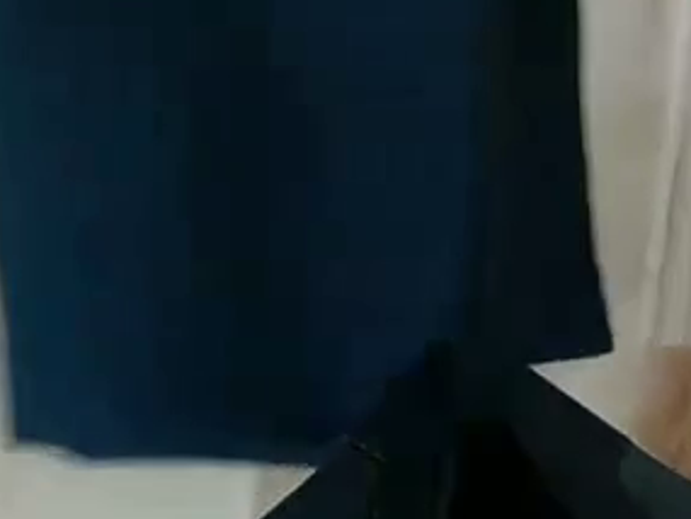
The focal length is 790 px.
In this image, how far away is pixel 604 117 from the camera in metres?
0.18

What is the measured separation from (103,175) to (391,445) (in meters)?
0.09

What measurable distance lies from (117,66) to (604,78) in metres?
0.11

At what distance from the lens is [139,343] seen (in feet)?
0.46

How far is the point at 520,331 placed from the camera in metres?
0.17

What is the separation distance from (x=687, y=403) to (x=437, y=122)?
3.89 inches

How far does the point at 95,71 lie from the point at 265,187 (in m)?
0.04

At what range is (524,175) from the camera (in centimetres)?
16.4

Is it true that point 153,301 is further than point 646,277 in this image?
No

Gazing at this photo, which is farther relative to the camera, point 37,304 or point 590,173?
point 590,173

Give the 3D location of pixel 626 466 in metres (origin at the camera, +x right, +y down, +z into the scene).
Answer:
(0.025, 0.018, 0.069)

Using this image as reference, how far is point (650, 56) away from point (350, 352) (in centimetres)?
10.1

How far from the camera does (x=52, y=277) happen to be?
0.14 metres

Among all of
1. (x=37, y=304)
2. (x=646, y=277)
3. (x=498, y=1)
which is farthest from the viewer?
(x=646, y=277)

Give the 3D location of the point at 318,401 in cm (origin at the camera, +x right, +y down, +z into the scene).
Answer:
(-0.5, 2.7, 15.0)

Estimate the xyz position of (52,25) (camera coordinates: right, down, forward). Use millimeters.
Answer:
(-49, -39, 133)

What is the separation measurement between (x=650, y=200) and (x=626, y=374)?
0.04 meters

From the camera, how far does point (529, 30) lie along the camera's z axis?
0.16 m

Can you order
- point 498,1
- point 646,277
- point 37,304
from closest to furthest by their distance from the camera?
point 37,304 < point 498,1 < point 646,277

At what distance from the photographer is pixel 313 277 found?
149 mm

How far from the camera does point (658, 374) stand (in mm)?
187

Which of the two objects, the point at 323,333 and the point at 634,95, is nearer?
the point at 323,333

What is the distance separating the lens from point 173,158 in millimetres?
140
